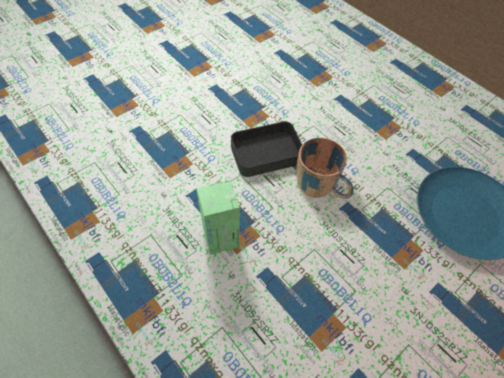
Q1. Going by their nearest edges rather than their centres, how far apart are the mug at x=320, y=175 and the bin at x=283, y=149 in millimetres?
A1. roughly 11 mm

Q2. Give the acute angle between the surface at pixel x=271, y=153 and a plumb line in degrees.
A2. roughly 90°

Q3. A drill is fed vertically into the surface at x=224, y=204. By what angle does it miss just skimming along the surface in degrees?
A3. roughly 90°

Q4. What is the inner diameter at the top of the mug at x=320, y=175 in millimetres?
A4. roughly 92 mm

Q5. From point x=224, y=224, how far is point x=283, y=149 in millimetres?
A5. roughly 303 mm

